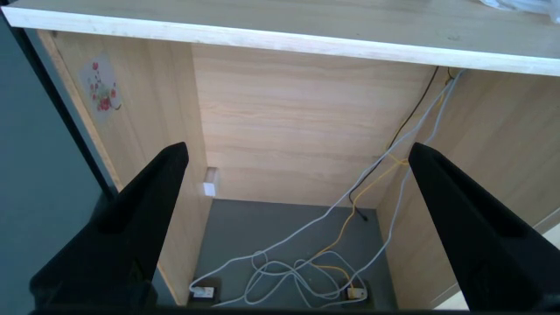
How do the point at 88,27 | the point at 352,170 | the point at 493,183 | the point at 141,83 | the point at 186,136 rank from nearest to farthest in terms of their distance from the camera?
1. the point at 88,27
2. the point at 141,83
3. the point at 493,183
4. the point at 186,136
5. the point at 352,170

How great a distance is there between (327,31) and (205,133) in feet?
2.877

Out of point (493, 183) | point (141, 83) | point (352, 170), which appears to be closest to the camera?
point (141, 83)

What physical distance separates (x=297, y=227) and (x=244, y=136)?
0.480 m

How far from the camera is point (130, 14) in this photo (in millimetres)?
211

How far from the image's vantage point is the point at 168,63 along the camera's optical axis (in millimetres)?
662

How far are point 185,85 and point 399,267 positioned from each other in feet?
3.241

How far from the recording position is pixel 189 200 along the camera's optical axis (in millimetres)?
943

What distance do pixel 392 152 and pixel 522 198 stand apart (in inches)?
19.13

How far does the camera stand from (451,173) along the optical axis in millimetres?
104

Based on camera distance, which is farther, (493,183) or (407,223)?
(407,223)

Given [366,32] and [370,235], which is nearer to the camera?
[366,32]

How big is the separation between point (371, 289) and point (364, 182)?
0.417m

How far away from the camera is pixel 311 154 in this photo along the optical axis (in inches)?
43.84

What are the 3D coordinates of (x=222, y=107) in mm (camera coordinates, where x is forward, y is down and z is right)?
(955, -190, -194)

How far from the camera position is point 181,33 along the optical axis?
21.3cm

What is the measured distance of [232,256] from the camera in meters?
1.176

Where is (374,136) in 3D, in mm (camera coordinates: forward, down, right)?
(1047, -101, 329)

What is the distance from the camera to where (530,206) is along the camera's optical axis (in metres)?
0.613

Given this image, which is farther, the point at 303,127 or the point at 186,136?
the point at 303,127

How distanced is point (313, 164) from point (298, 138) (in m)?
0.149

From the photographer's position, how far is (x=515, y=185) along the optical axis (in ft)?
2.132

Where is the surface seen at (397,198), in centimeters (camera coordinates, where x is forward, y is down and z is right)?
(115.5, 13.0, 45.5)
